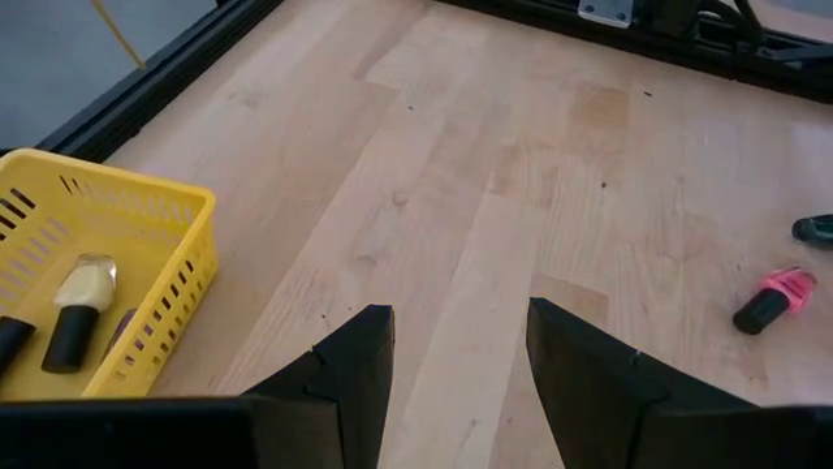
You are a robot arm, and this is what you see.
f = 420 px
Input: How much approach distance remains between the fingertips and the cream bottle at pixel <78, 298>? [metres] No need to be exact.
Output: 0.09
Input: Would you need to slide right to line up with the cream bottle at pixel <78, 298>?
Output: no
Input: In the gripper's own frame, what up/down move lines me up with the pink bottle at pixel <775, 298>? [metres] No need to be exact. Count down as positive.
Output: 0.06
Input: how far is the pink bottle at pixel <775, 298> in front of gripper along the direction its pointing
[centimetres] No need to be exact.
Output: 13
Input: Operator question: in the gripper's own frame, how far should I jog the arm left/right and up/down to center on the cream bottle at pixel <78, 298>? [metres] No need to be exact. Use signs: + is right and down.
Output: -0.18, 0.05
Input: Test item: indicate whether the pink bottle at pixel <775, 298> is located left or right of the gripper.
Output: right
